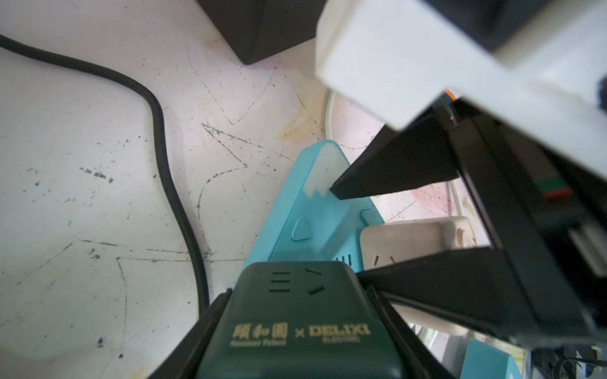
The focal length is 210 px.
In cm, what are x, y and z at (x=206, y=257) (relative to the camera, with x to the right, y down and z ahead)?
(-6.8, 5.1, 15.8)

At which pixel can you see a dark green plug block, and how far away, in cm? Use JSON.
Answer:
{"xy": [295, 328], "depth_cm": 6.2}

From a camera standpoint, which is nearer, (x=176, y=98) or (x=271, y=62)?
(x=176, y=98)

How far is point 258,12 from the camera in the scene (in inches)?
6.26

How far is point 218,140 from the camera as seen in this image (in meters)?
0.18

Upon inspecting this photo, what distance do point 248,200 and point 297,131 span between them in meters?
0.09

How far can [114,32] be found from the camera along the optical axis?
17.2cm

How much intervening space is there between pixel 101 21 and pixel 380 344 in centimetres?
26.8

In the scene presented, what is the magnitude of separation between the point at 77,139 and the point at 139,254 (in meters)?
0.09

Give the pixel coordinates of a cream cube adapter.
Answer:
(411, 239)

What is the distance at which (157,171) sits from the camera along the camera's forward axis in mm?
159

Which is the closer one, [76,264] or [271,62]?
[76,264]

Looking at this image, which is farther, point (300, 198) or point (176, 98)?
point (176, 98)

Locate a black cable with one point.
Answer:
[164, 170]

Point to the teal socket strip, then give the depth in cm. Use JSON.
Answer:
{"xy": [315, 210], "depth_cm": 14.5}

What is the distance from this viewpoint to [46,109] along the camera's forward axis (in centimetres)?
14.2

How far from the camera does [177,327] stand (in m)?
0.14

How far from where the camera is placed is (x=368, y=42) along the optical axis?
38mm

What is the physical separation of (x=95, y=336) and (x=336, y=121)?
252 mm

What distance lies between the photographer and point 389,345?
0.06m

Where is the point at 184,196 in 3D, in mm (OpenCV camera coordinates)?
(-87, 9, 162)
